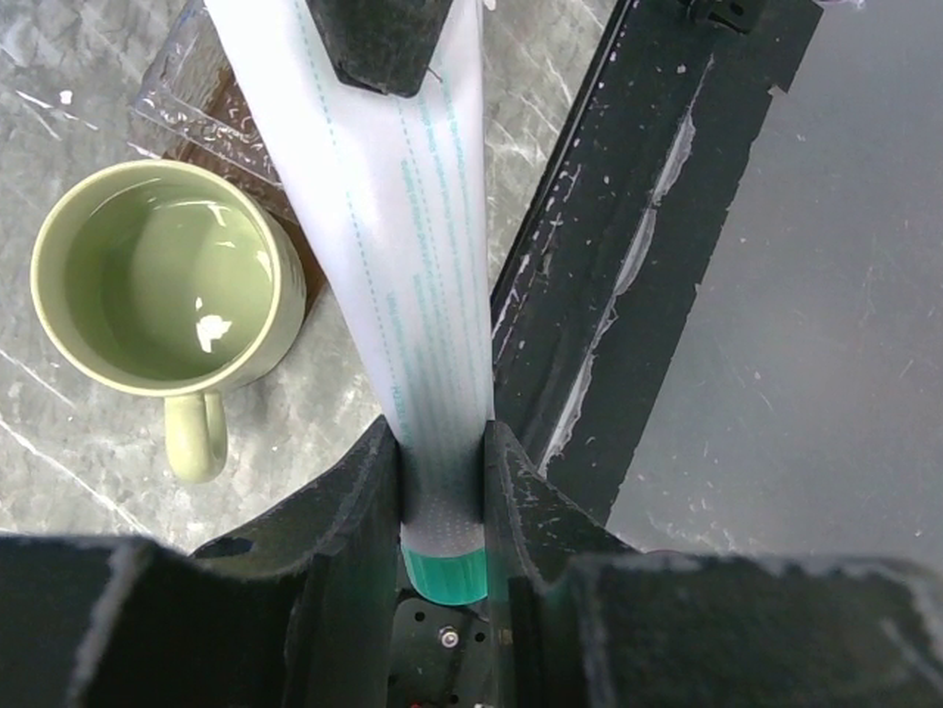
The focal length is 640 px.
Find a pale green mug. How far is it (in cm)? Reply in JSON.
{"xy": [165, 273], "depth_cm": 31.6}
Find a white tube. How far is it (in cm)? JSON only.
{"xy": [377, 155], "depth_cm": 10.4}
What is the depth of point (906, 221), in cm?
45.5
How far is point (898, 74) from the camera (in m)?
0.448
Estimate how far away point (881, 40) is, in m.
0.444
